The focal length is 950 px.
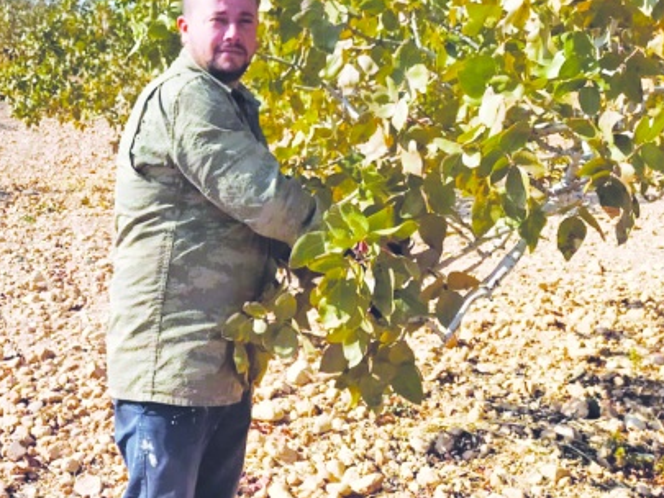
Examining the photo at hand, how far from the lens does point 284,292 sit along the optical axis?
7.78 ft

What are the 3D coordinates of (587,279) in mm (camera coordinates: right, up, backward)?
(1953, -220, -7553)

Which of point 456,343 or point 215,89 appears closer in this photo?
point 215,89

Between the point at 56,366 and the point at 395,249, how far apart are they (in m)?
3.84

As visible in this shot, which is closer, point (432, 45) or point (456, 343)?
point (432, 45)

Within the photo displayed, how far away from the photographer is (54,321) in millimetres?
6485

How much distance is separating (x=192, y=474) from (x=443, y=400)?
8.48 feet

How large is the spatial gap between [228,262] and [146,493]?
0.67 metres

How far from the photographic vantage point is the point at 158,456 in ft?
8.47

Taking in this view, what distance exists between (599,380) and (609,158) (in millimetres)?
3547

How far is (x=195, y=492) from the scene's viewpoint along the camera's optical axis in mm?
2905

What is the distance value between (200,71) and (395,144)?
1.98 feet

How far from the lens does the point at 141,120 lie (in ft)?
8.31

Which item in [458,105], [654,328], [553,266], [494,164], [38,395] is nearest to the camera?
[494,164]

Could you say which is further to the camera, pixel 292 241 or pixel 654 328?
pixel 654 328

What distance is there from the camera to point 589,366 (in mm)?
5545

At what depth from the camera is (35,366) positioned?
5632 millimetres

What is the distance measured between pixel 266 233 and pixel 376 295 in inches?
18.1

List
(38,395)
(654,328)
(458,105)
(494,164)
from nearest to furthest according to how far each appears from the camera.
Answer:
(494,164), (458,105), (38,395), (654,328)

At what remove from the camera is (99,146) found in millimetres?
16859

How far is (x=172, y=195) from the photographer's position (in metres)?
2.54

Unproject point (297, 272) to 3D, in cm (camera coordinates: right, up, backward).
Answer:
(-10, -6, -262)

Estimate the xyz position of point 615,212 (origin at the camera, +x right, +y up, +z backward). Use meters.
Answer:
(0.61, 0.08, -2.13)
